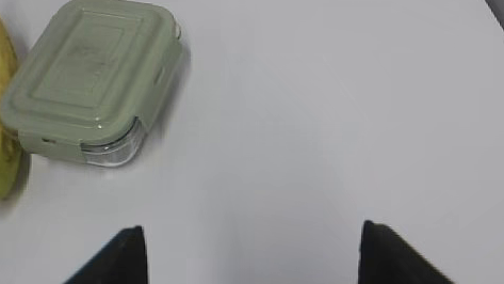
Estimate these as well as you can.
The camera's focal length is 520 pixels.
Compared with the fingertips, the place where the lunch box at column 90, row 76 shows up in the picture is higher.
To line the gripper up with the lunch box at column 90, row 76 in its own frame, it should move 4.4 inches left and 1.3 inches down.
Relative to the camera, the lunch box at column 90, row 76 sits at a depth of 14.9 inches.
